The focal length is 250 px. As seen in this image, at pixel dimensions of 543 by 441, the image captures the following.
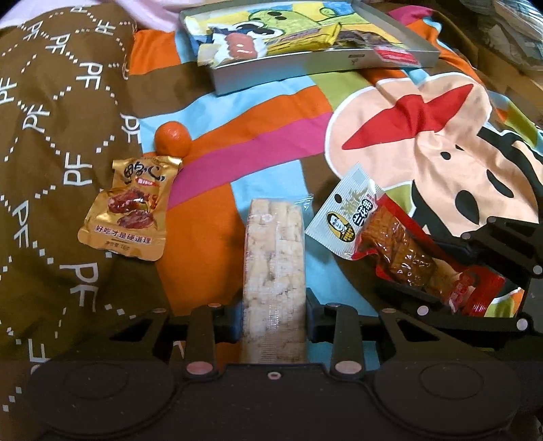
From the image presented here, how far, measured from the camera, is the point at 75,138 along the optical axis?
15.0 centimetres

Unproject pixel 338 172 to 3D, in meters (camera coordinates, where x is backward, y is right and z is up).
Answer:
(-0.222, 0.058, 0.057)

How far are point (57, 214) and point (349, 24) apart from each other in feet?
1.629

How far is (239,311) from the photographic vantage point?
11.6 cm

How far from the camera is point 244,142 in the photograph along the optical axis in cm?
21.0

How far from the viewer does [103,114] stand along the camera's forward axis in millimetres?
167

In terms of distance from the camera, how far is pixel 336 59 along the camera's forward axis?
22.8cm

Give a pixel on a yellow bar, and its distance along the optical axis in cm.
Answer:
(305, 37), 20.8 cm

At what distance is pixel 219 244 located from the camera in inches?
7.05

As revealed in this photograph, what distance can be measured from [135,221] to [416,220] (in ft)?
0.780

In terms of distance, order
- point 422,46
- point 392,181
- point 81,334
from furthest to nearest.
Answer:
1. point 422,46
2. point 392,181
3. point 81,334

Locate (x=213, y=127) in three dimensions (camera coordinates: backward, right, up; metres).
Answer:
(-0.228, -0.059, 0.105)

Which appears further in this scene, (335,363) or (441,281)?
(441,281)

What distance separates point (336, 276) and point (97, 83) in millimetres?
271

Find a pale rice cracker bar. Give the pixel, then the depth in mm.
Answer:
(274,271), 133 mm

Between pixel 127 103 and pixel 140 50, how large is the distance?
12.1 cm

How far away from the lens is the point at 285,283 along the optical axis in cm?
13.0

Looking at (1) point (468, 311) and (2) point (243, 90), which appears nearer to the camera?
(1) point (468, 311)

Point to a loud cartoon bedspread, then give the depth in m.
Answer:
(272,129), 0.216 m

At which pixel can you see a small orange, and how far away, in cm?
[172,139], 19.6 cm

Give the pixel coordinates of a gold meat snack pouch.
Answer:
[127, 210]

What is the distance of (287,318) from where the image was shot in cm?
12.1
